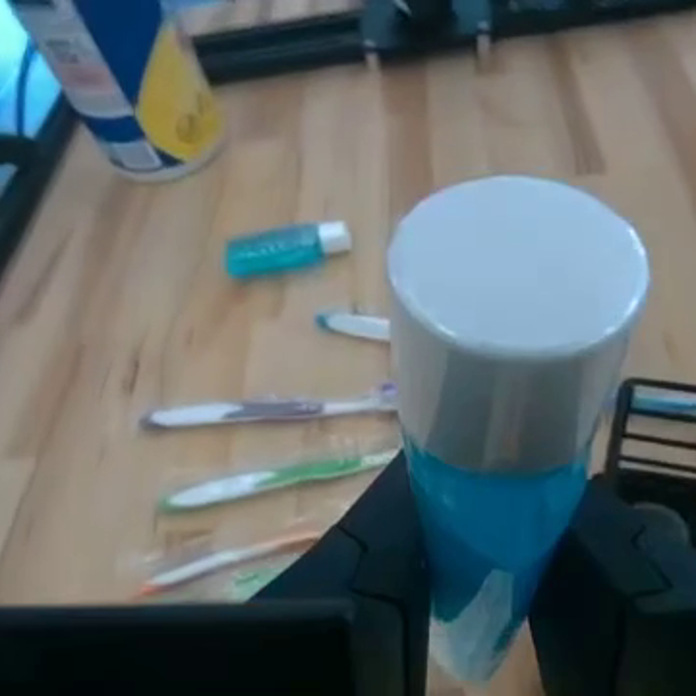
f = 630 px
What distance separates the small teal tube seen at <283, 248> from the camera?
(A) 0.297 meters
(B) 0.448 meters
B
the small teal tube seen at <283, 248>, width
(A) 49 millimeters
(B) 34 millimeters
B
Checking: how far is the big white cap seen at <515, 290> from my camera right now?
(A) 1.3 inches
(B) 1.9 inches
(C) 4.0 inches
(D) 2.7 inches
B
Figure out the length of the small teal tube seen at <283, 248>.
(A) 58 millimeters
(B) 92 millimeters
B
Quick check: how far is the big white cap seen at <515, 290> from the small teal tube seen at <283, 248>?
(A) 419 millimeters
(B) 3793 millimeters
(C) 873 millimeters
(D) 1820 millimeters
A
